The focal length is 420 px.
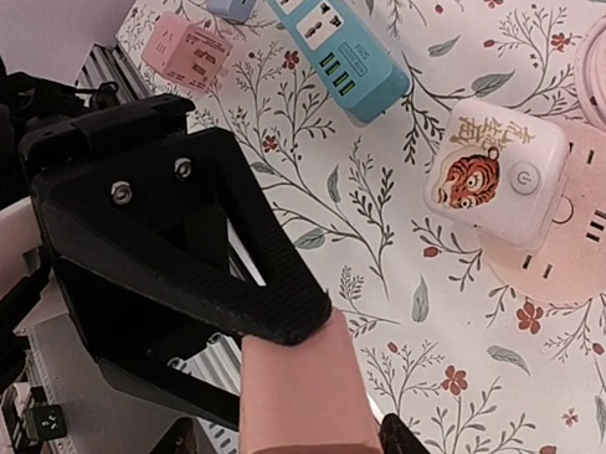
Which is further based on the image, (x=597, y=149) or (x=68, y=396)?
(x=68, y=396)

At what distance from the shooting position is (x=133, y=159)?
117 millimetres

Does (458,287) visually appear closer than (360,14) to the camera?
Yes

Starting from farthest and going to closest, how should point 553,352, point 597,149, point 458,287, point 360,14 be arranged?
point 360,14 > point 458,287 > point 553,352 > point 597,149

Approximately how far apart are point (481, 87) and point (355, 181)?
113 mm

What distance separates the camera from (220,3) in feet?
1.234

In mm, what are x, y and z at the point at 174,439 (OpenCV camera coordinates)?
(-27, 46, 80)

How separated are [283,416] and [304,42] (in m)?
0.293

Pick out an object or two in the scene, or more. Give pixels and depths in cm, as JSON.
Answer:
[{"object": "round pink socket disc", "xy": [590, 246], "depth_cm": 18.8}]

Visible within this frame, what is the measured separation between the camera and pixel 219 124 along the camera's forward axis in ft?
1.305

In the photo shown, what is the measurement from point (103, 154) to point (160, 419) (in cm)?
38.7

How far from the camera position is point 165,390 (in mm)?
125

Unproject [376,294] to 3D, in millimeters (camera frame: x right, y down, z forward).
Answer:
(51, 47, 290)

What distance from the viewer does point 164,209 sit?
12.2cm

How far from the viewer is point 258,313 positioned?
9.0 centimetres

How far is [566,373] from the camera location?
0.691 ft

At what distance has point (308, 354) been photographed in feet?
0.283

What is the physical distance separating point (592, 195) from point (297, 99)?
23.9 cm
